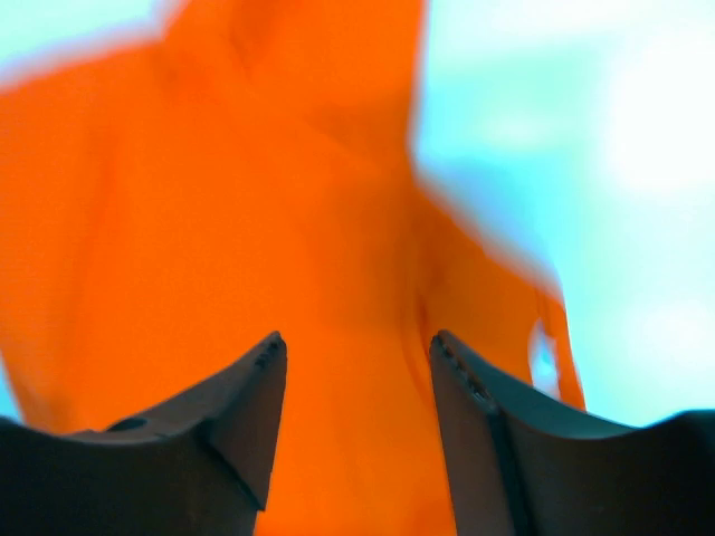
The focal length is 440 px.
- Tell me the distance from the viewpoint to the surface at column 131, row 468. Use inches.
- Around 1.9 inches
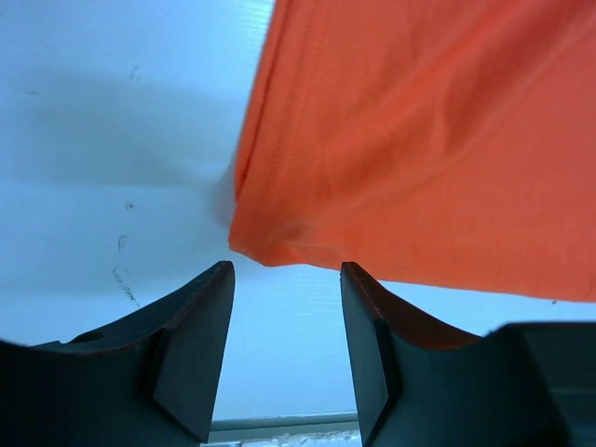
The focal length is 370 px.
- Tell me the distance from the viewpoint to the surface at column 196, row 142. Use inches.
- Around 6.6 inches
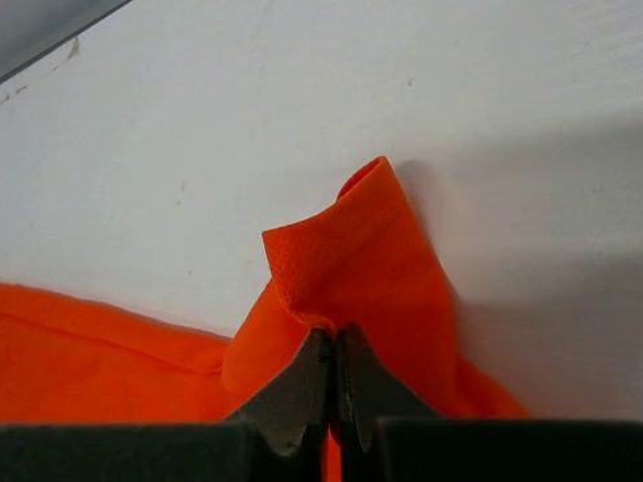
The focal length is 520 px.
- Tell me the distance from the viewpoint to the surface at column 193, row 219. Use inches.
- Around 10.5 inches
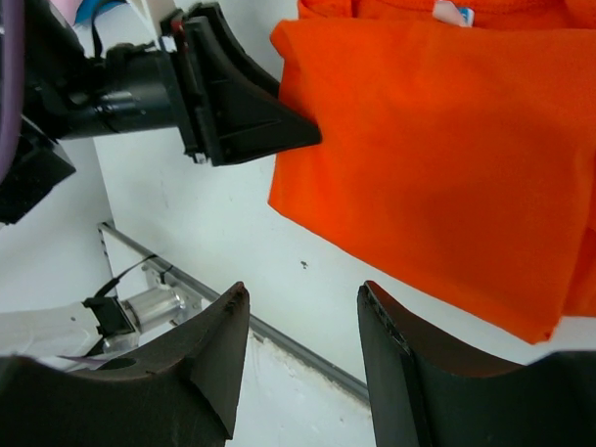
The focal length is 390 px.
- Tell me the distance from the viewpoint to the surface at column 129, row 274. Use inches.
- Around 32.3 inches
